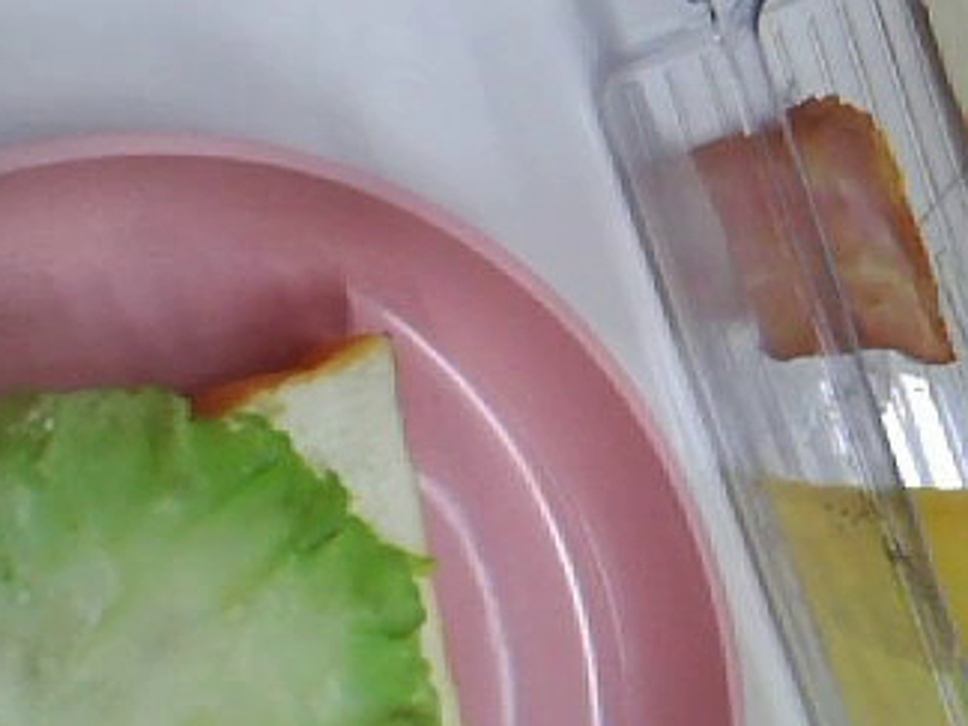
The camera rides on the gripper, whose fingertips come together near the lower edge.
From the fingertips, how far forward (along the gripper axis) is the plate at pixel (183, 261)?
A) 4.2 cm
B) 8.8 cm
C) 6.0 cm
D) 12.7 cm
D

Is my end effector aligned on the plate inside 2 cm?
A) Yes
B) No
B

